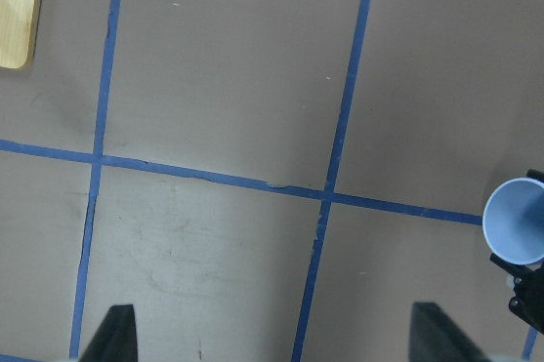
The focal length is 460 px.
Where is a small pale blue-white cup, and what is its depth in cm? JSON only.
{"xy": [515, 209], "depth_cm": 40.4}
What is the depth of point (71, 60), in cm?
45.6
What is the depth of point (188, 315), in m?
0.489
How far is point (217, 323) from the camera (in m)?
0.490
